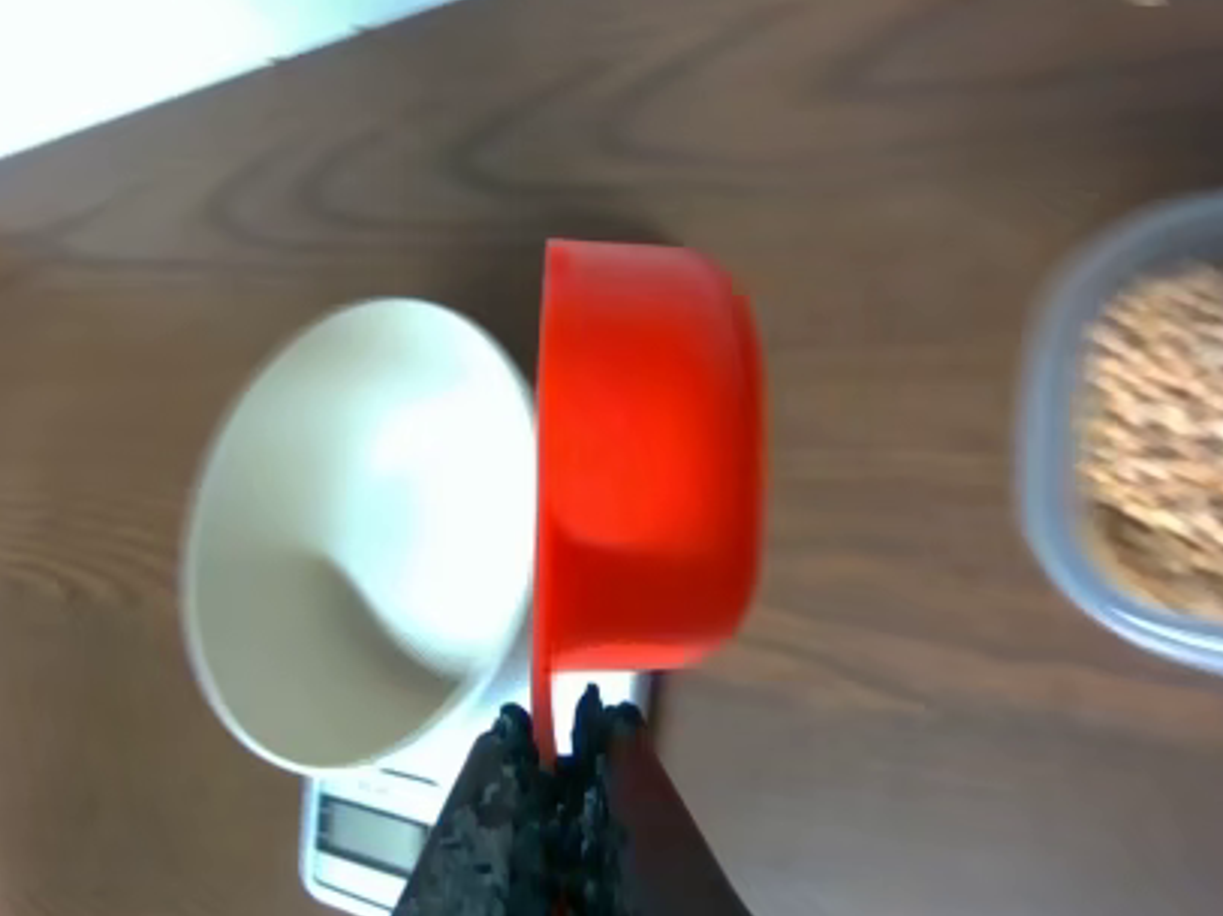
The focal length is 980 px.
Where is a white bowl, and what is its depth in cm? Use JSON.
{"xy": [369, 486], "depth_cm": 42.0}
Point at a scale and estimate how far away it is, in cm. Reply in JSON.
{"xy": [369, 812], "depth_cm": 40.8}
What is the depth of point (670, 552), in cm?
9.2
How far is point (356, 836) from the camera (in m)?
0.409
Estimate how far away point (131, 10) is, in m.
0.591
